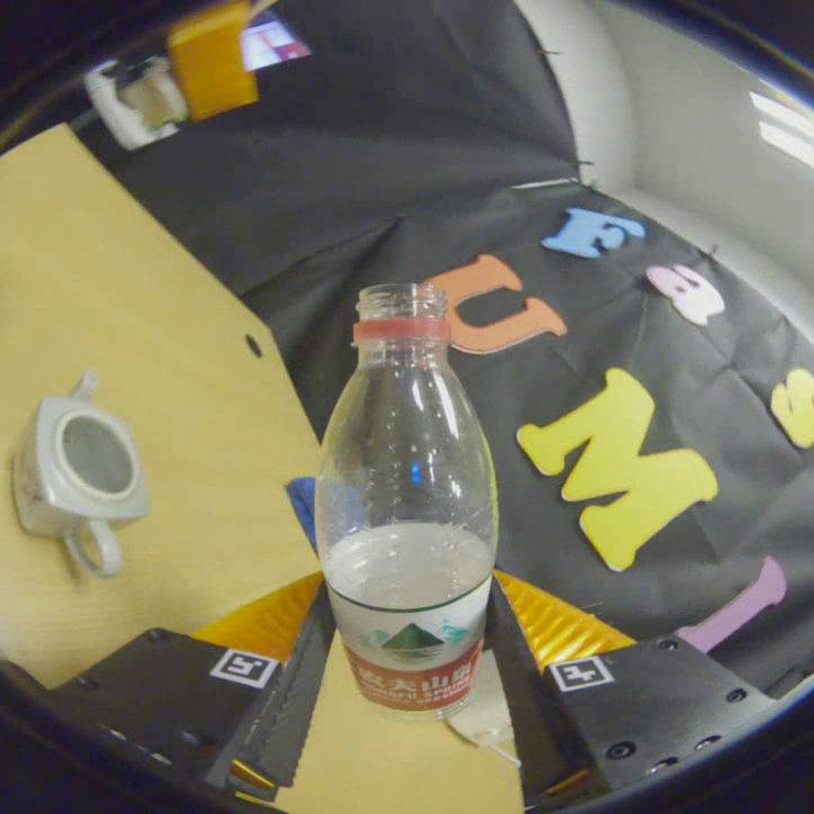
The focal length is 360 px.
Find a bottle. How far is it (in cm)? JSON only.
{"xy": [407, 521], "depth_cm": 9.7}
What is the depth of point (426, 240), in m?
0.976
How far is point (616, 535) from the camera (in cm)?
52.4
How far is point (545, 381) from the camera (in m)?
0.700
